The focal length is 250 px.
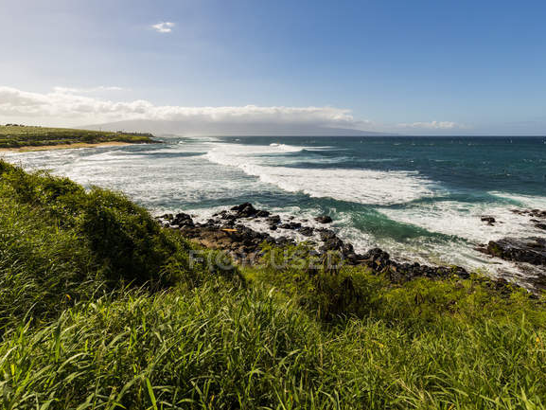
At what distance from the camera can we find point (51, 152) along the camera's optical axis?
65108mm

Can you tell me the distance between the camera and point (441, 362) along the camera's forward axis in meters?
3.64

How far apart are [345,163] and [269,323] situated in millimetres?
55310

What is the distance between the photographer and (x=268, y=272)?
7268mm

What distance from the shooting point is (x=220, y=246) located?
15.7m

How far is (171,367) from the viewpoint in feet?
8.57

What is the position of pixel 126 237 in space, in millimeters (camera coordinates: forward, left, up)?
(8154, 4778, -1048)

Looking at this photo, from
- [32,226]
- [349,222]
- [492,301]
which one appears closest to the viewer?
[32,226]

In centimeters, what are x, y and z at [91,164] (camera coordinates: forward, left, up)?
(4659, 3392, 758)

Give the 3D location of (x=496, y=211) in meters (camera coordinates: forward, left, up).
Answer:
(22.87, -19.59, -0.59)

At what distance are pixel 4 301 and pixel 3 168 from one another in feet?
33.8

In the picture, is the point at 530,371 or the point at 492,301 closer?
the point at 530,371

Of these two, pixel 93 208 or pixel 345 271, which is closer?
pixel 345 271

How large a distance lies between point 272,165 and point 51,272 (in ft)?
154

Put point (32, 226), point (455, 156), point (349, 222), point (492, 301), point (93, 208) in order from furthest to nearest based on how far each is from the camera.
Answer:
point (455, 156) → point (349, 222) → point (93, 208) → point (492, 301) → point (32, 226)

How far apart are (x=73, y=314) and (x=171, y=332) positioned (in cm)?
130

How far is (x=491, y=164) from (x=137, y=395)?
70409mm

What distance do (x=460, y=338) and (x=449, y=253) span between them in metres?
13.5

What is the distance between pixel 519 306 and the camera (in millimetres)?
6554

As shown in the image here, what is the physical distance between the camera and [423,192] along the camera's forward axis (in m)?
29.1

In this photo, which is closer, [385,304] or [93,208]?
[385,304]

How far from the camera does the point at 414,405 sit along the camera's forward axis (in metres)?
2.60

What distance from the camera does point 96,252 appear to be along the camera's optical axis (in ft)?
22.9
